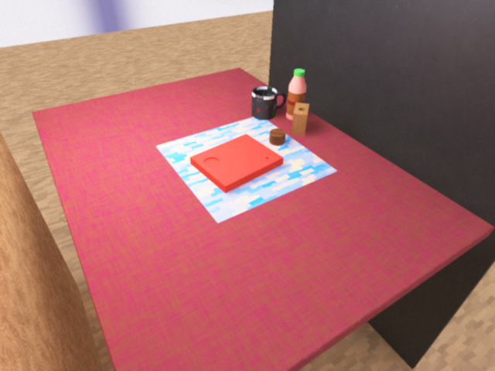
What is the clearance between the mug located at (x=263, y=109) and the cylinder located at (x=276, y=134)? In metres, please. about 0.10 m
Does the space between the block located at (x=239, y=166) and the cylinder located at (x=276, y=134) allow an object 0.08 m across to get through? no
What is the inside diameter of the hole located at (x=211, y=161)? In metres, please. about 0.04 m
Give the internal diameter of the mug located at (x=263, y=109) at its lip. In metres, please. about 0.07 m
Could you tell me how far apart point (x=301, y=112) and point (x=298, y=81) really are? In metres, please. about 0.10 m
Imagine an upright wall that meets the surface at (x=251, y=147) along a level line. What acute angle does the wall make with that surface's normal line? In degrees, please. about 0°
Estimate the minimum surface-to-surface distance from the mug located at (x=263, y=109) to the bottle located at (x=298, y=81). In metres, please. about 0.01 m
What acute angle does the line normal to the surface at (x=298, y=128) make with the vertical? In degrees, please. about 90°
